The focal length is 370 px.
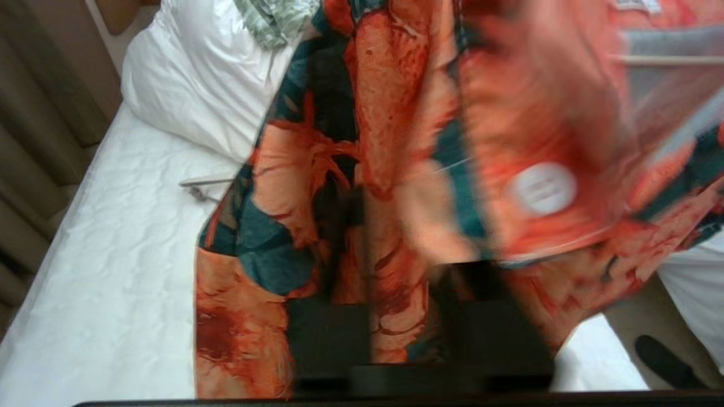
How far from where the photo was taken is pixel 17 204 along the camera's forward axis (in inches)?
51.80

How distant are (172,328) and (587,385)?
0.780 m

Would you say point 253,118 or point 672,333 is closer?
point 253,118

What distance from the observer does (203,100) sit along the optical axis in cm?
96.4

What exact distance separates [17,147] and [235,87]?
1093mm

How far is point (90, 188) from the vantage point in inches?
36.76

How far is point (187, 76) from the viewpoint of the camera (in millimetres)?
967

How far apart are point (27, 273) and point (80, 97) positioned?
0.795 metres

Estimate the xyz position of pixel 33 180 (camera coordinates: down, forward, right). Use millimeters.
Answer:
(-102, 1414, -1281)

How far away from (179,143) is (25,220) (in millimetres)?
795

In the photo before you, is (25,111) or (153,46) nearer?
(153,46)

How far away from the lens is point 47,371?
64.1 centimetres

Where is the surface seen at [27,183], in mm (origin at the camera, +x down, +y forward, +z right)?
(-87, 1385, -1276)

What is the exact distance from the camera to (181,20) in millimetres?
930

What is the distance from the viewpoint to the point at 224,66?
88.2 cm

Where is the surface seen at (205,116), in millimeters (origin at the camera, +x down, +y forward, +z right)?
(-241, 972, -418)

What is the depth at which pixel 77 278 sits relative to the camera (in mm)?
767

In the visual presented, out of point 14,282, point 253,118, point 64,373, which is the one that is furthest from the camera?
point 14,282

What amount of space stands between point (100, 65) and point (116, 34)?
530mm

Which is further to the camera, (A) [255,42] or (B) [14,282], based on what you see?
(B) [14,282]

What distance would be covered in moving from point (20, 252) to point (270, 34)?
1.251m

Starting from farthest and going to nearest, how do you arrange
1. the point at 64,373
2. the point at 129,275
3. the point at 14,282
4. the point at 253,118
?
the point at 14,282
the point at 253,118
the point at 129,275
the point at 64,373

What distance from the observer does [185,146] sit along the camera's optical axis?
1047 mm
